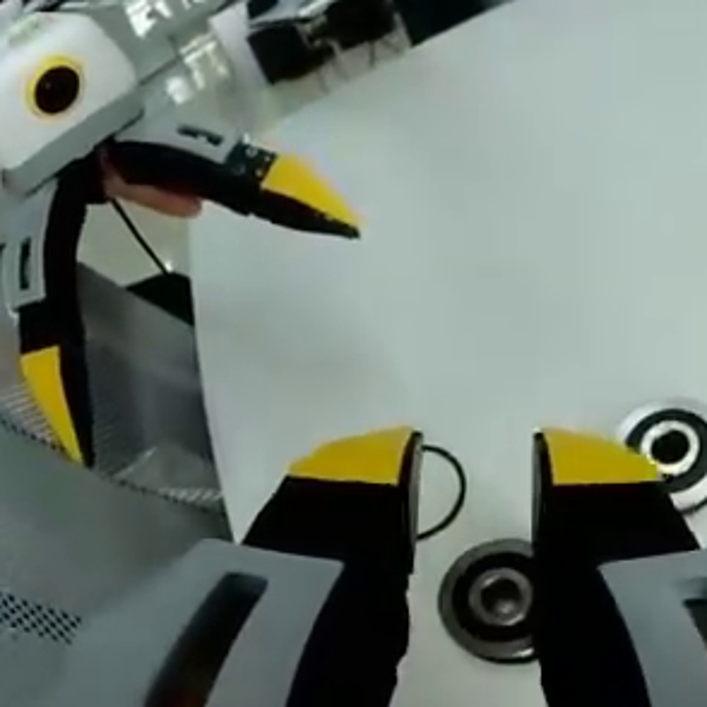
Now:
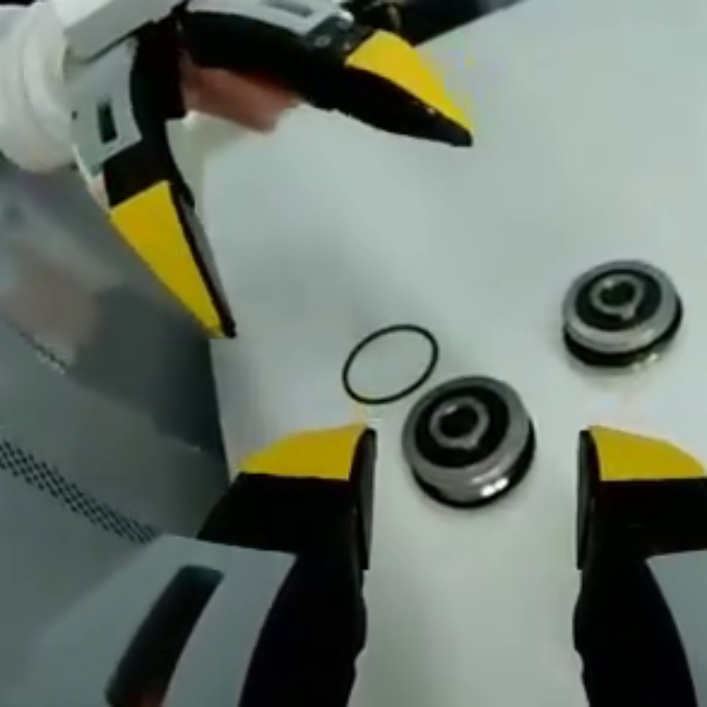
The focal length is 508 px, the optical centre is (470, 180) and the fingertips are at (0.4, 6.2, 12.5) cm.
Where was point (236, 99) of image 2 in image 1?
[166, 205]
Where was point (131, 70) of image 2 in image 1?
[48, 216]
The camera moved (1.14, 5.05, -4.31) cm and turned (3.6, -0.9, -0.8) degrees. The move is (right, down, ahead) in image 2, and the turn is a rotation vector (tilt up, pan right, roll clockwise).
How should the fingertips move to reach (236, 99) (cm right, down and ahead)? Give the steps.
Same point in image 1: (166, 205)
Lens distortion: large, but it mostly cancels out here
With the camera's turn undone = (166, 205) rotated by (-3.6, 0.9, 0.8) degrees = (175, 233)
Disparity in y = 233 - 99 = 134 px
Pixels from centre = 233 - 180 = 53 px
Depth = (focal length * move down - pixels from centre * move ahead) / disparity = (508 * 5.05 - 53 * (-4.31)) / 134 = (2565.4 - (-228.43)) / 134 = 2793.83 / 134 = 20.8 cm
Right of the camera ≈ -10.4 cm
Down from the camera ≈ -3.6 cm
From the fingertips = (right, down, depth) - fingertips = (-10.4, -3.6, 20.8) - (0.4, 6.2, 12.5) = (-10.8, -9.8, 8.3) cm
Between the fingers? no
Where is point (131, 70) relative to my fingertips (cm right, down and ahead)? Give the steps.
Same point in image 1: (48, 216)
Lens distortion: too large to triangulate
Depth ≈ 14.8 cm
Right of the camera ≈ -12.0 cm
Down from the camera ≈ -3.9 cm
From the fingertips = (right, down, depth) - fingertips = (-12.0, -3.9, 14.8) - (0.4, 6.2, 12.5) = (-12.4, -10.1, 2.3) cm
Between the fingers? no
